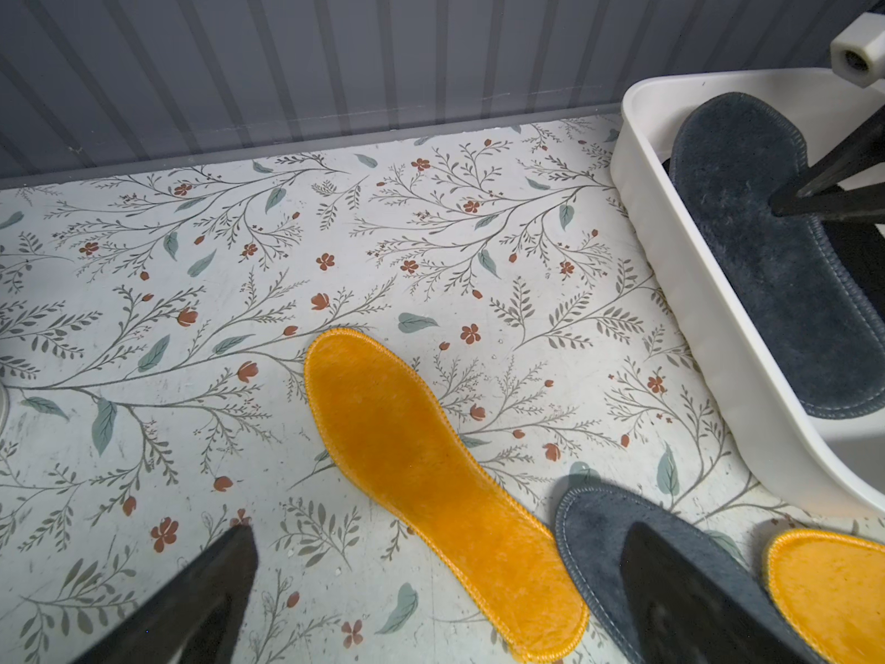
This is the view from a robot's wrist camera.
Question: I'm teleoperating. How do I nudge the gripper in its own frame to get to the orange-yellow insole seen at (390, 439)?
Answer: 3.1 cm left, 8.7 cm down and 13.2 cm forward.

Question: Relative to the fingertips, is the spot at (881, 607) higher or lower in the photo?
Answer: Lower.

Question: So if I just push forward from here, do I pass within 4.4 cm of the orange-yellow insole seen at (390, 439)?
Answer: No.

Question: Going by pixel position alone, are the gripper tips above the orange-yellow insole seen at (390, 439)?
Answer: No.

